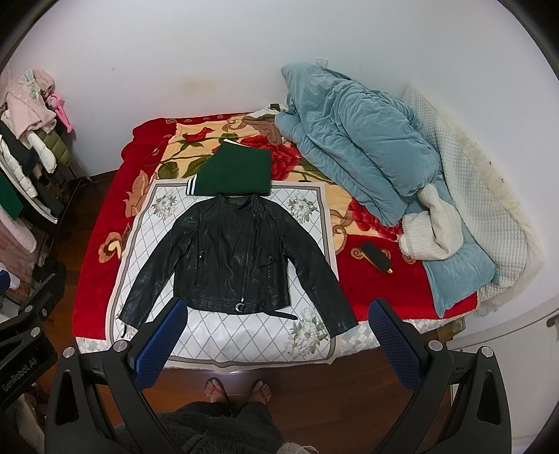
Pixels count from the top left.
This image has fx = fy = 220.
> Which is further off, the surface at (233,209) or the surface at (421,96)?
surface at (421,96)
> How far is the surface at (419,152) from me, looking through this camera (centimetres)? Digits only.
86.3
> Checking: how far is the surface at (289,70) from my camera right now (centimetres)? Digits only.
110.8
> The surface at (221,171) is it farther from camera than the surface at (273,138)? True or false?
false
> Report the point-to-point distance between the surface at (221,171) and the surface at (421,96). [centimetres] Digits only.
154.4
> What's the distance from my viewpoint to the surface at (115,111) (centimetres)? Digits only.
111.0
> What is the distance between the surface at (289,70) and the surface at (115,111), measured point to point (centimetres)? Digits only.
134.5
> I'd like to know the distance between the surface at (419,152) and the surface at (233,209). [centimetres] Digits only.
94.0
